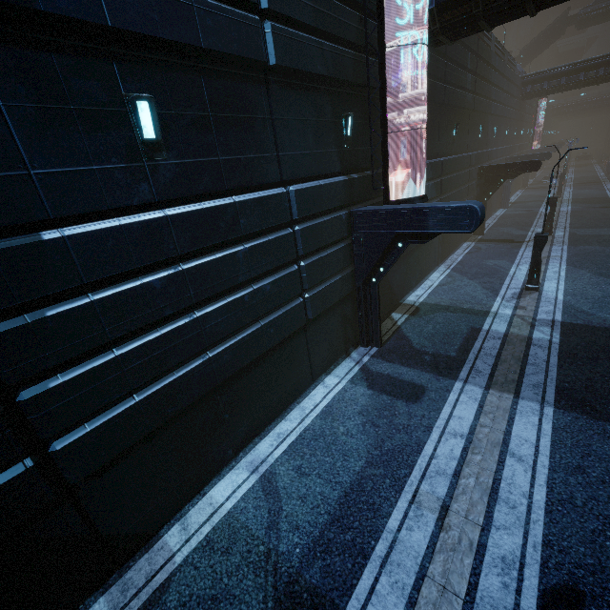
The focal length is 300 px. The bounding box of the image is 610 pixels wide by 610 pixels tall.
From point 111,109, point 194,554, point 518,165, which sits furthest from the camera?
point 518,165

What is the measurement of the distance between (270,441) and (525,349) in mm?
8597

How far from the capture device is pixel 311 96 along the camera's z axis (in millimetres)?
7723

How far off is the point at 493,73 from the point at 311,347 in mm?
24759

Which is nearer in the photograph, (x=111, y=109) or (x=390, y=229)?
(x=111, y=109)

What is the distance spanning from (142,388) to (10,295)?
2377 millimetres

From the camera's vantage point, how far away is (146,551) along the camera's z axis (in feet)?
19.2

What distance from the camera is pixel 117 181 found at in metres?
4.68

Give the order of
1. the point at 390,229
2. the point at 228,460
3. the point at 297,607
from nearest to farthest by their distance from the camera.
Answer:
the point at 297,607
the point at 228,460
the point at 390,229

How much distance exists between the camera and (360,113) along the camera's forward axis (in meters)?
9.57

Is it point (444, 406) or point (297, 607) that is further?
point (444, 406)

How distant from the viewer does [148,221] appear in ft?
16.1

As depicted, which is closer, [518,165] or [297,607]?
[297,607]

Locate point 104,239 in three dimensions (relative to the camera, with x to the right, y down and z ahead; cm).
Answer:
(-294, -96, 447)

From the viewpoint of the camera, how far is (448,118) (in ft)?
52.5

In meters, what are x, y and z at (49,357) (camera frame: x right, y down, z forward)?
(-3.49, 0.72, 4.16)

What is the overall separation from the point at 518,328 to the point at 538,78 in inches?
1322

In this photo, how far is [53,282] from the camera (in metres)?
4.09

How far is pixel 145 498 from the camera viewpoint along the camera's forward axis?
5797mm

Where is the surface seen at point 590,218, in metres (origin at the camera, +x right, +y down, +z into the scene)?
(22.01, -6.65, 23.52)

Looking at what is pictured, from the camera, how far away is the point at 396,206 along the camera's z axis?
28.6ft

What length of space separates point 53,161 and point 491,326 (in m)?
13.0

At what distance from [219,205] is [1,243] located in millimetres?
3211
